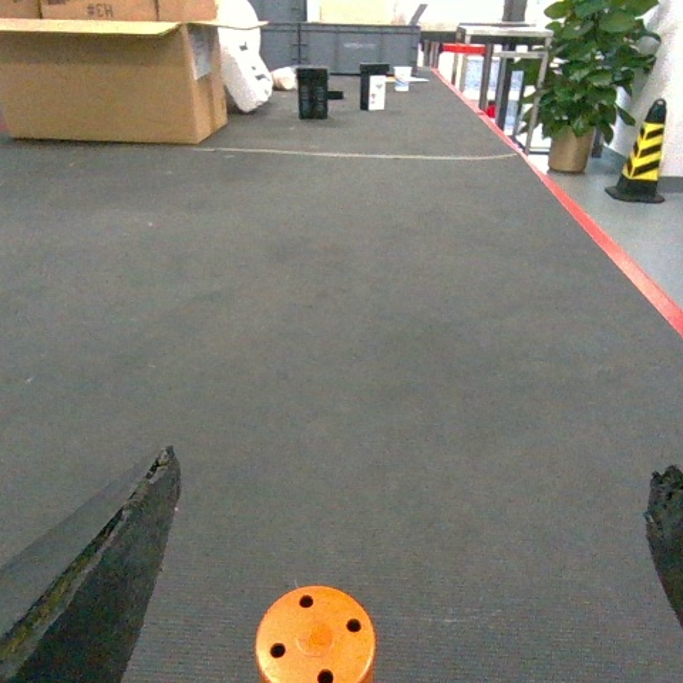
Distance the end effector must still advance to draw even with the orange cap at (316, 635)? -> Roughly 5.9 cm.
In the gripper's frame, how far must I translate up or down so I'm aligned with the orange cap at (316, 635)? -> 13.6 cm down.
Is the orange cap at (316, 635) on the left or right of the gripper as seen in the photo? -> Left.
